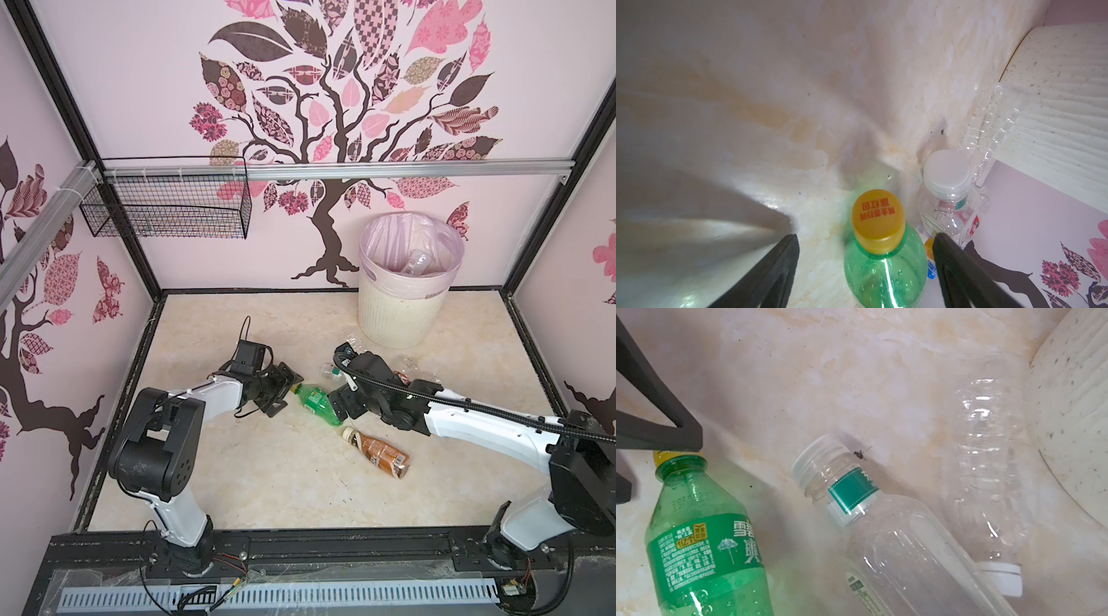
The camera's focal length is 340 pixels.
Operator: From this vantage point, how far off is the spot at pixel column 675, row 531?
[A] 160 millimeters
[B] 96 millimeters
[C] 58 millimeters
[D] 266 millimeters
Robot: [A]
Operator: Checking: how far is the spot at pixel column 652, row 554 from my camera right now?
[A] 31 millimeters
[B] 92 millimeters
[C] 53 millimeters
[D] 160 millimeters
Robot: [D]
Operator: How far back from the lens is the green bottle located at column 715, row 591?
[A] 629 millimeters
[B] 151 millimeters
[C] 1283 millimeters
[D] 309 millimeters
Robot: [B]
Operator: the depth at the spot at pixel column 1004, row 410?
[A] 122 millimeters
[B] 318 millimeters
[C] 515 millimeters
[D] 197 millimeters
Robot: [B]
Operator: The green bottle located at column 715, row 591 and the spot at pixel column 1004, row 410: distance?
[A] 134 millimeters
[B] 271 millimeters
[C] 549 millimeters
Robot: [B]
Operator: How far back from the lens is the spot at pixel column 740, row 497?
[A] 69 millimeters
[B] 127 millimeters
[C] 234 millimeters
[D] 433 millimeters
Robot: [C]
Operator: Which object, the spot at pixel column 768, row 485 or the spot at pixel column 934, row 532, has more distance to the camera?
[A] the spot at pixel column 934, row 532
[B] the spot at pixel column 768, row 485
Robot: [B]
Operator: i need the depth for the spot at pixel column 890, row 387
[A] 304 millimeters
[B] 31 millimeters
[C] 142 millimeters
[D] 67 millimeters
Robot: [A]
